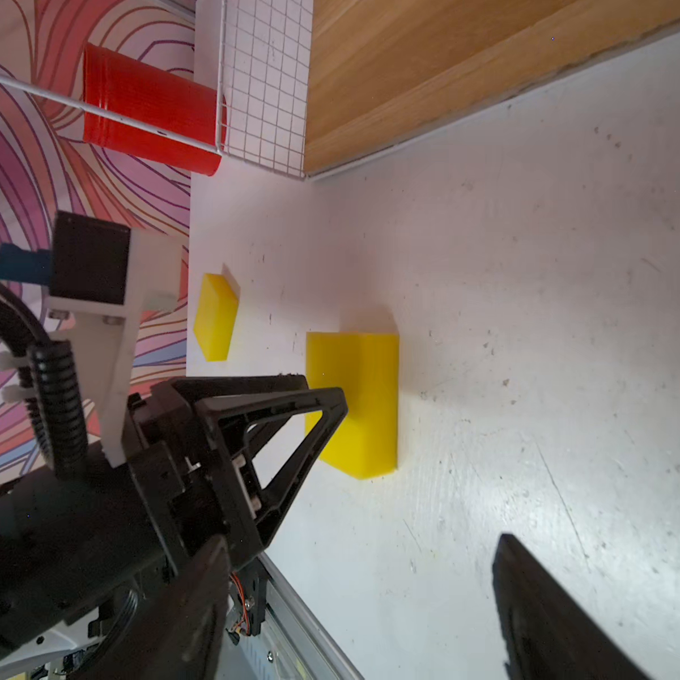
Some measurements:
Q1. how far r the fingers from the yellow sponge at (351, 362)
A1. Around 0.153 metres

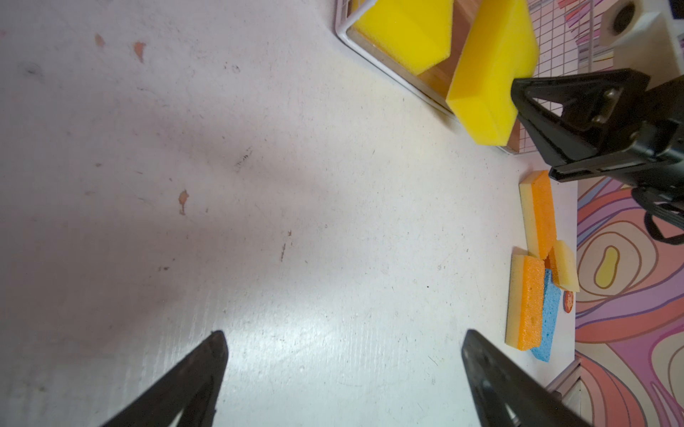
Q2. how far r the fingers from the orange sponge at (535, 187)
A2. Around 0.391 metres

